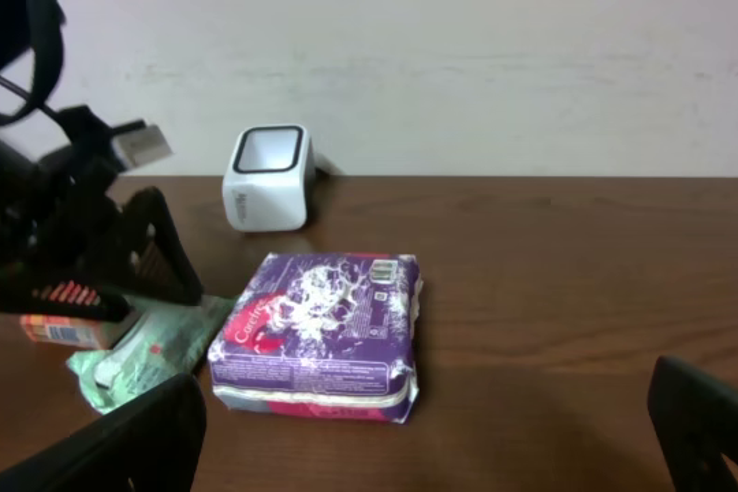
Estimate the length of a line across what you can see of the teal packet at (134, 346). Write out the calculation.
True size ≈ 11.2 cm
Opposite edges: (79, 375), (228, 299)
Size in pixels = √((228 − 79)² + (375 − 299)²) = 167 px
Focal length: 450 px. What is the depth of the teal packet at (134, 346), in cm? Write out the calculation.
Distance = focal length × true size / size in pixels = 450 × 11.2 / 167 = 30.2 cm
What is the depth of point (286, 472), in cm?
25.4
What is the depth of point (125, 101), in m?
0.586
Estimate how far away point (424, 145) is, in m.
0.583
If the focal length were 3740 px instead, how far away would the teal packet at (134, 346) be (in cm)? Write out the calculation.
Distance = focal length × true size / size in pixels = 3740 × 11.2 / 167 = 250.8 cm
